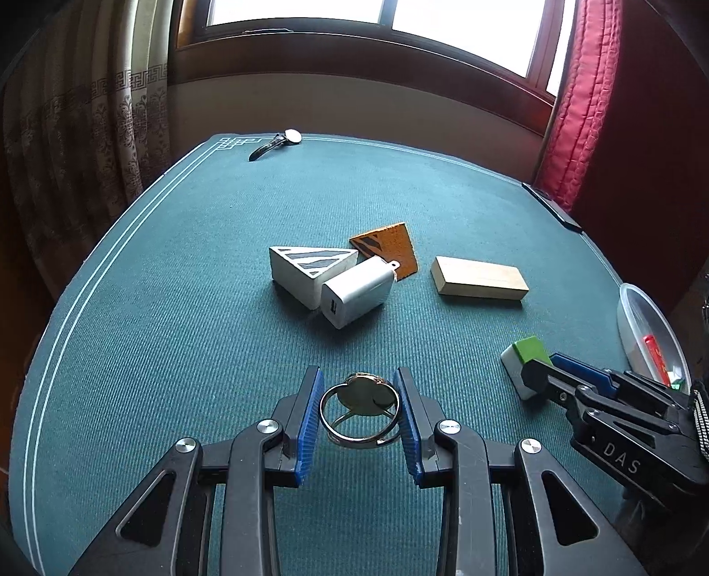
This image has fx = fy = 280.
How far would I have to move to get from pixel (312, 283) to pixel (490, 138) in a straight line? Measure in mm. About 716 millimetres apart.
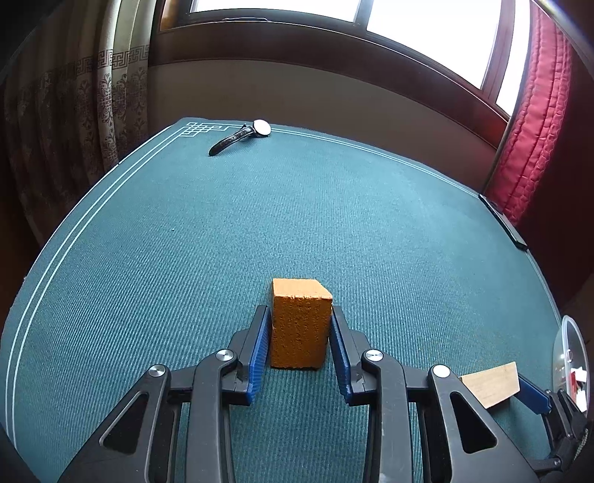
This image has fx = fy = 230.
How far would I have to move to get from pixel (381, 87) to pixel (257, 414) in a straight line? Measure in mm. About 629 millimetres apart.
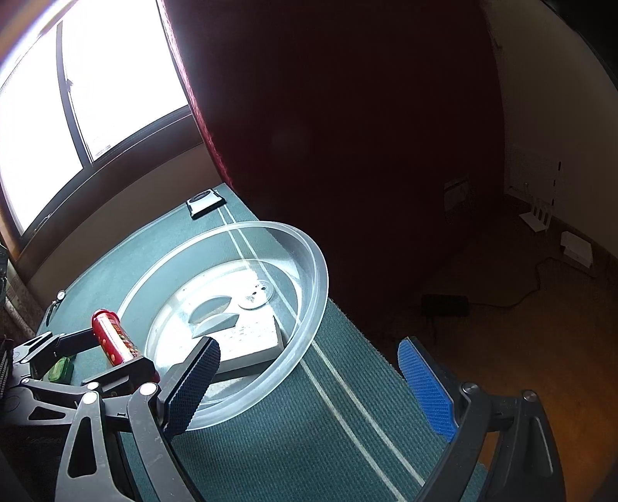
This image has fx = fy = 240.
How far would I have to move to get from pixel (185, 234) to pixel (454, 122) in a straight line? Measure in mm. About 1081 millimetres apart.
